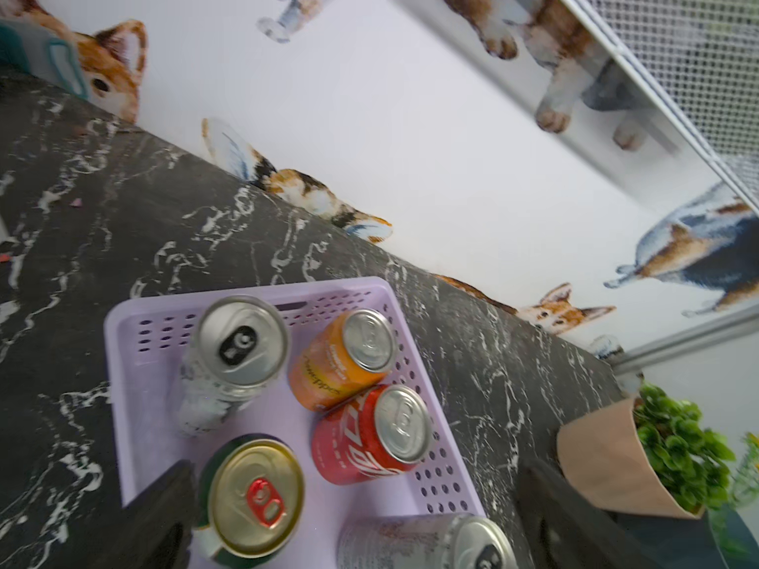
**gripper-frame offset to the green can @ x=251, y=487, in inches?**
2.5 left; 3.6 down; 2.3 forward

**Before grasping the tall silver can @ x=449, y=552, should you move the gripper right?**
Yes.

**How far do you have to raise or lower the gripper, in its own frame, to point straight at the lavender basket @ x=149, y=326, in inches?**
1.9 down

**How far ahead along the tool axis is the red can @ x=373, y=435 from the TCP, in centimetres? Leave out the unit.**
11.2

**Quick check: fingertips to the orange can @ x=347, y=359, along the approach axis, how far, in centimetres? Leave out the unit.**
15.1

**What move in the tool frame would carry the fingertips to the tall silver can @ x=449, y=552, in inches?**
2.1 right; 5.4 down; 2.0 forward

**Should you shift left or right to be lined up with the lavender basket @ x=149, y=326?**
left

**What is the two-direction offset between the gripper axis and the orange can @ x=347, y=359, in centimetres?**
1.1 left; 7.9 down

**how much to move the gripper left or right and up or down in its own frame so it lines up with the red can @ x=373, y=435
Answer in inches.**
0.4 right; 4.5 down

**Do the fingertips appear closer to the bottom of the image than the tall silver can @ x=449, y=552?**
No.

